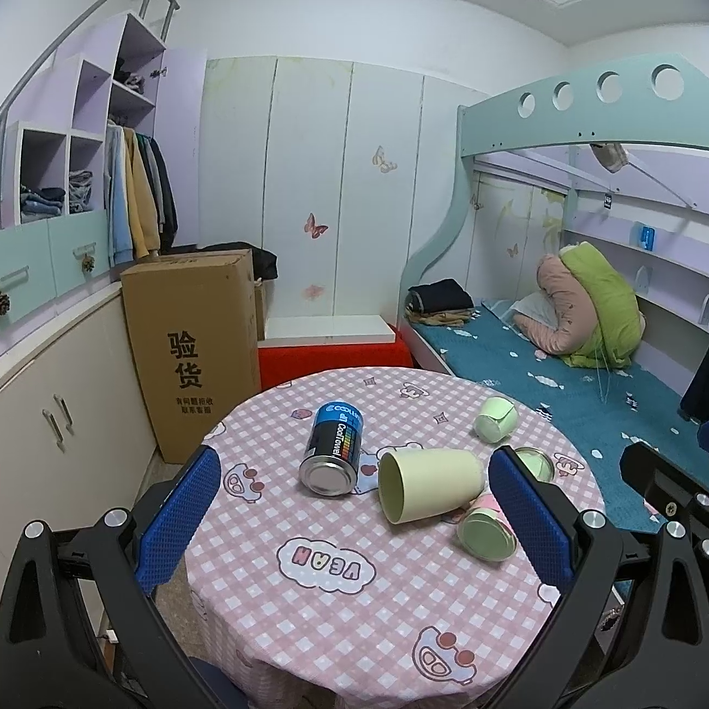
### After a horizontal flip of this frame, like a selfie preview, where would the cardboard box located at <190, 308> appear: left or right?
right

### Of left or right, which half of the picture lacks the part of the cardboard box located at <190, 308>?
right

